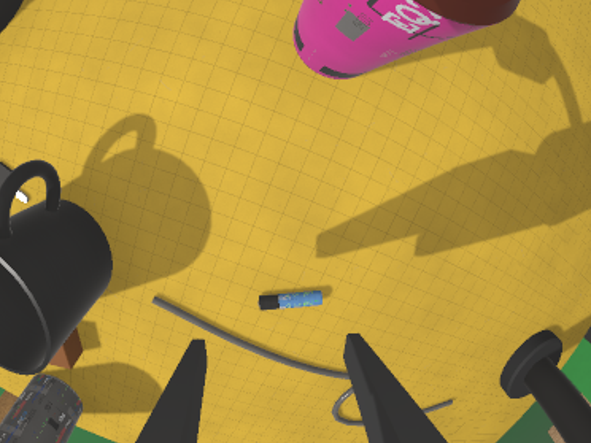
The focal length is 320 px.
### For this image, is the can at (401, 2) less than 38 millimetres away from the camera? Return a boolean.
false

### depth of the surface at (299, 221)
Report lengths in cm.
20.8 centimetres.

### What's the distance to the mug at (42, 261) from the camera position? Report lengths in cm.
Depth: 12.7 centimetres.

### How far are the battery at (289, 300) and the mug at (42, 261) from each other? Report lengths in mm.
Around 157 millimetres, point to point.

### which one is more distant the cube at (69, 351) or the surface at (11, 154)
The cube at (69, 351), by depth.

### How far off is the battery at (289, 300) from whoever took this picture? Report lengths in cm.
The camera is 21.4 centimetres from the battery at (289, 300).

